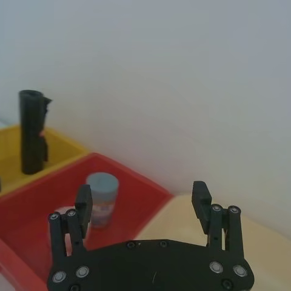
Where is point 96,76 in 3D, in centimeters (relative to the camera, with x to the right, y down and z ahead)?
(-9.3, -13.0, 44.6)

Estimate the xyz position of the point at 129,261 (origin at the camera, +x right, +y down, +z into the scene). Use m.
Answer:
(-0.007, 0.052, 0.106)

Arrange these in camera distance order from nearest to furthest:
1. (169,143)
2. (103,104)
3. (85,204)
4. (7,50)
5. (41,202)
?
(85,204)
(41,202)
(169,143)
(103,104)
(7,50)

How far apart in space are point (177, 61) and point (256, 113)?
0.135 meters

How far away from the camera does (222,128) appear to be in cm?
36.1

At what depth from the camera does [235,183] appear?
37.8 cm

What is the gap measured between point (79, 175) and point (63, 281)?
333 mm

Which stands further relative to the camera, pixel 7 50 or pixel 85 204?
pixel 7 50

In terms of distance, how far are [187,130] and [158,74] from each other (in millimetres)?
102

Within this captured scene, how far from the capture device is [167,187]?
44.1 cm

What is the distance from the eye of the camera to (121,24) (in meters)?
0.385

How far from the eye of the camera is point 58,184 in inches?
15.02

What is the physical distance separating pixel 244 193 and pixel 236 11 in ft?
0.841

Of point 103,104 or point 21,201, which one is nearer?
point 21,201

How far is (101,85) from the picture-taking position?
1.465 ft

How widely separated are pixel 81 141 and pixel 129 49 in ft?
0.728

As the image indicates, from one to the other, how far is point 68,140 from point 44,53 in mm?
192

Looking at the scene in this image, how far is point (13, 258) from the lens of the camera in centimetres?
23.9

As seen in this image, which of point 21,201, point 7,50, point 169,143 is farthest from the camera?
point 7,50

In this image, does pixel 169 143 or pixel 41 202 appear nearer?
pixel 41 202

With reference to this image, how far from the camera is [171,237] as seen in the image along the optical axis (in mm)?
398

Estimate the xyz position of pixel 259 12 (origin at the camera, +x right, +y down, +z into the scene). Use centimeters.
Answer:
(13.5, -15.8, 28.8)

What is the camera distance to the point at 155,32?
1.190ft
